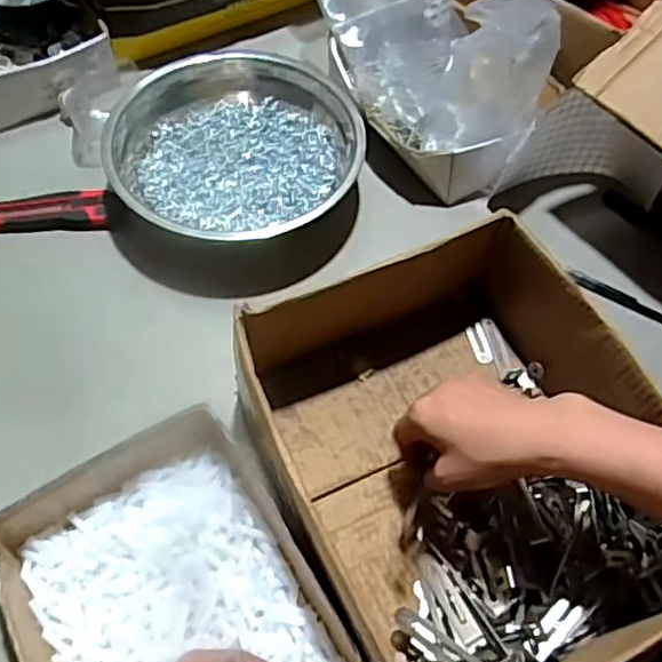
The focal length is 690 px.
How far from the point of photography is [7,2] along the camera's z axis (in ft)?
2.60

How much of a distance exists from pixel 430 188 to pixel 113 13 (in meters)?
0.39

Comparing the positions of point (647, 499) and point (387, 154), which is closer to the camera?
point (647, 499)

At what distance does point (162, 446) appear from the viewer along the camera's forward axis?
50.8cm

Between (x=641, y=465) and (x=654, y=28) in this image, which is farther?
(x=654, y=28)

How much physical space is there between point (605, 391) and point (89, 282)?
47.3cm

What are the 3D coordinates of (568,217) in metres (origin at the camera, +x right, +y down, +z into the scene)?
(0.270, -0.129, 0.776)

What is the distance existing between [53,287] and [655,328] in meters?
0.58

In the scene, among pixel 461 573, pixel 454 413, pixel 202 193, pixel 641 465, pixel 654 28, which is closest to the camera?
pixel 641 465

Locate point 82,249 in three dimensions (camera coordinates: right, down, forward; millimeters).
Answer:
(-244, -80, 675)

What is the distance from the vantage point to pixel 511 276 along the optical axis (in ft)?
1.94

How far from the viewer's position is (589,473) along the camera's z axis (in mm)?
410

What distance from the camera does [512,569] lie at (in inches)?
19.59

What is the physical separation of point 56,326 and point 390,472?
34.4 centimetres

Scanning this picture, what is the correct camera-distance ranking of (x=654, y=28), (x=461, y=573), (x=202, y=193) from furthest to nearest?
1. (x=202, y=193)
2. (x=654, y=28)
3. (x=461, y=573)

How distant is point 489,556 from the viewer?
19.99 inches

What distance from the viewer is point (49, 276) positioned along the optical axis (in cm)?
67.2

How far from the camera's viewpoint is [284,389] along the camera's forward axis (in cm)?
57.1

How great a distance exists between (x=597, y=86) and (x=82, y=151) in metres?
0.52

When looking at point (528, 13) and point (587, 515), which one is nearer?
point (587, 515)

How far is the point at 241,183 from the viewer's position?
69.7 centimetres

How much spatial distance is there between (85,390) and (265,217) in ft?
0.77

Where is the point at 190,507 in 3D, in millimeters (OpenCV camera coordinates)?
(-106, 132, 523)
